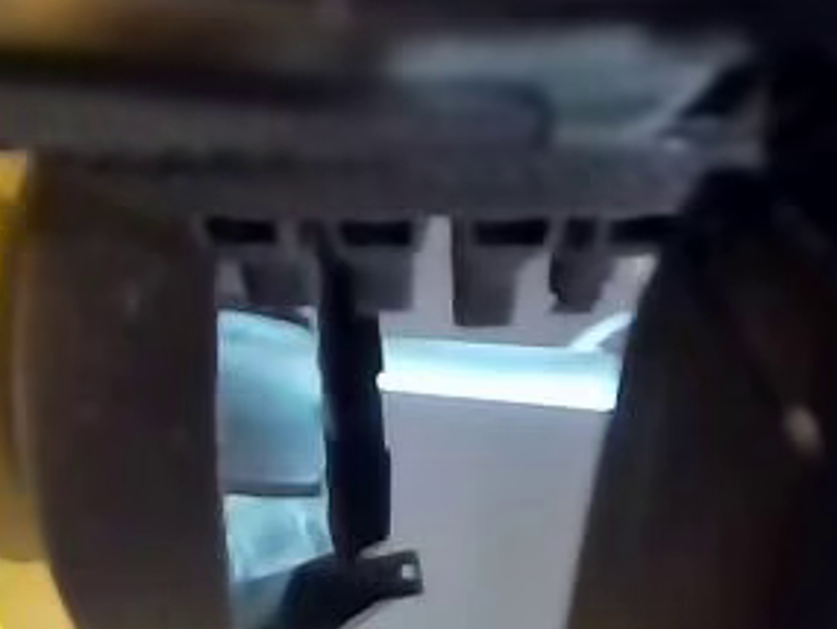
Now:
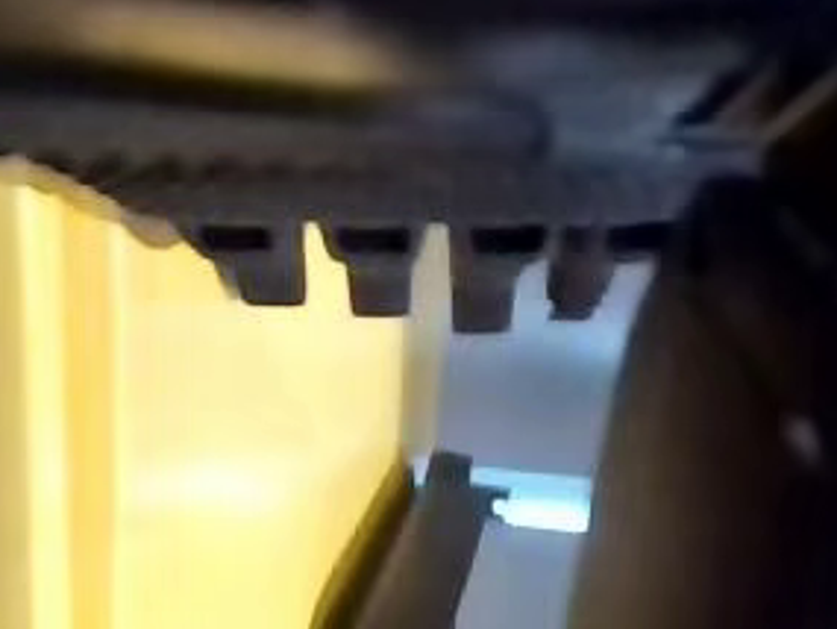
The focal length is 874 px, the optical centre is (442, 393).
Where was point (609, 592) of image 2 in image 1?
on the gripper
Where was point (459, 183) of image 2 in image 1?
on the gripper
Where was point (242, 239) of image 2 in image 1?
on the gripper
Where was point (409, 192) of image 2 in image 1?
on the gripper
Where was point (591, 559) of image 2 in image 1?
on the gripper
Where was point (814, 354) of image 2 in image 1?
on the gripper
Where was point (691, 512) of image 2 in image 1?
on the gripper
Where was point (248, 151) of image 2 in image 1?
on the gripper
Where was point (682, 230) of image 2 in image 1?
on the gripper
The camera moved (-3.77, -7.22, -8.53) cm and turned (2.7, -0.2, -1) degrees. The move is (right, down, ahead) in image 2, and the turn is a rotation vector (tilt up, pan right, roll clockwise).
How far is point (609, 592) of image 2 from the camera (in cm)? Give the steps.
Match in image 1: it moves with the camera, so can't triangulate
Depth by eye ≈ 6.8 cm
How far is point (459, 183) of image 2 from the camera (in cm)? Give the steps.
Match in image 1: it moves with the camera, so can't triangulate
Depth by eye ≈ 6.9 cm
